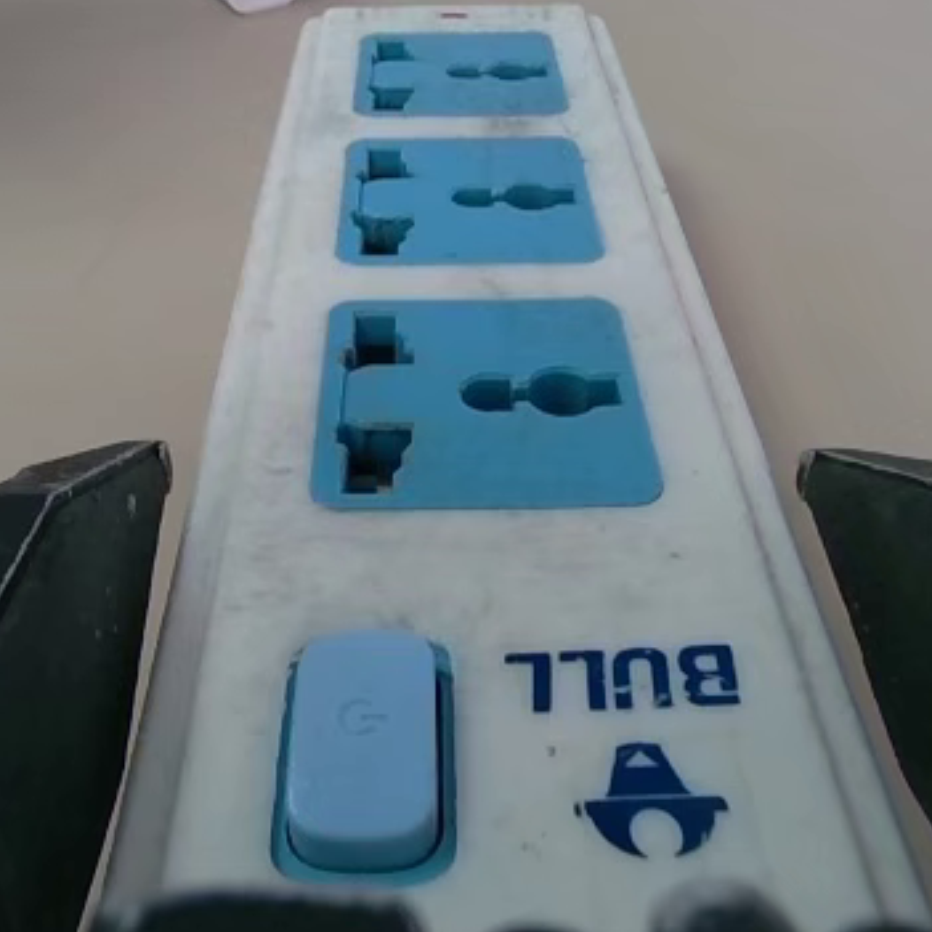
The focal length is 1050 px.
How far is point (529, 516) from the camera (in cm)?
9.2
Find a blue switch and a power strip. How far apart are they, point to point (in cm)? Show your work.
Blue switch: pixel (365, 758), depth ~ 7.2 cm
Power strip: pixel (500, 667), depth ~ 8.0 cm
Offset across the image ~ 1.1 cm
Depth offset = 8.0 - 7.2 = 0.8 cm
Total distance = sqrt(offset across the image**2 + depth offset**2) = sqrt(1.1**2 + 0.8**2) = 1.4 cm
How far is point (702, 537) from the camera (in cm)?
9.0
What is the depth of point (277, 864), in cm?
6.9
